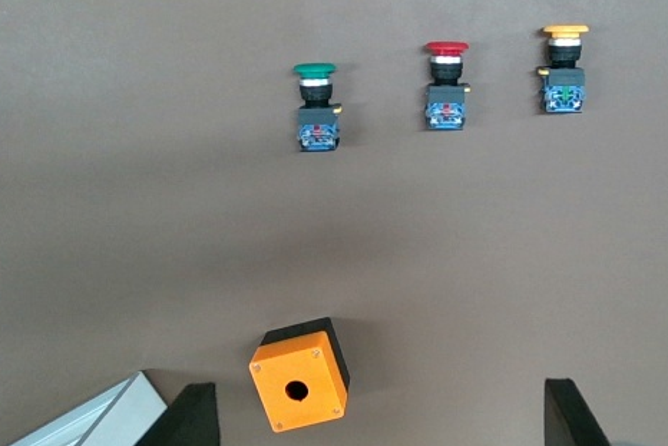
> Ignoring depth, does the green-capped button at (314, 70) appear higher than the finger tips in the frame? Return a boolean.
true
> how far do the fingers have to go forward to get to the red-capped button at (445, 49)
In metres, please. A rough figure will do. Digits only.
0.34
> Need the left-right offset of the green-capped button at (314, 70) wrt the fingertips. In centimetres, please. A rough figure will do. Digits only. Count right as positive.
-8
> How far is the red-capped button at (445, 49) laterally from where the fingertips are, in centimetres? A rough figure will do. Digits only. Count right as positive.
4
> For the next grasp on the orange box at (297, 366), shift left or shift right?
left
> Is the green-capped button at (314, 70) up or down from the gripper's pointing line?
up
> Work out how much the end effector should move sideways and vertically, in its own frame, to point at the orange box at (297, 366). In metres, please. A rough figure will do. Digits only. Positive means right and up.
-0.10, -0.15
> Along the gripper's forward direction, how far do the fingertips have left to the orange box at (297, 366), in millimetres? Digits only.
339
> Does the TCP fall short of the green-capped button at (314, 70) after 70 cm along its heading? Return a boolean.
false
